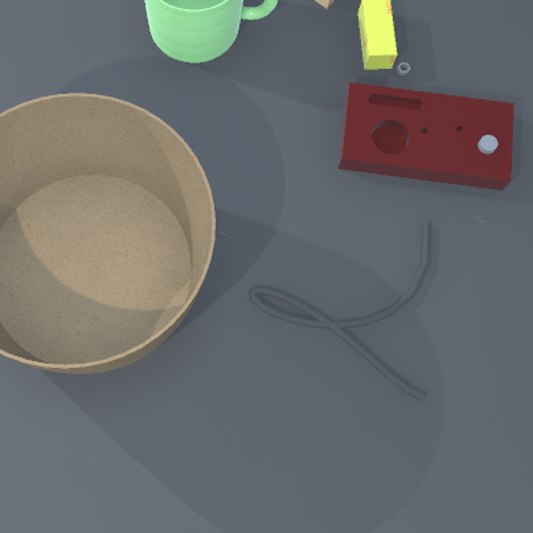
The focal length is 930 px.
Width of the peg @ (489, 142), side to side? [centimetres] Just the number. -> 1.4
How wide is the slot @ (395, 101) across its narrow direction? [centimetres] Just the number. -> 0.9
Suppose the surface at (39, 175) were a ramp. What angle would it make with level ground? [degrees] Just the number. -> 80
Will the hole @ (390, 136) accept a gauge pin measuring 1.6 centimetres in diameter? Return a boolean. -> True
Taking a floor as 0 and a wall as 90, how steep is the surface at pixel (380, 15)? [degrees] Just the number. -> 0
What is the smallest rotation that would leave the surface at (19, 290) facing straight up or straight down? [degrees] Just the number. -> 0
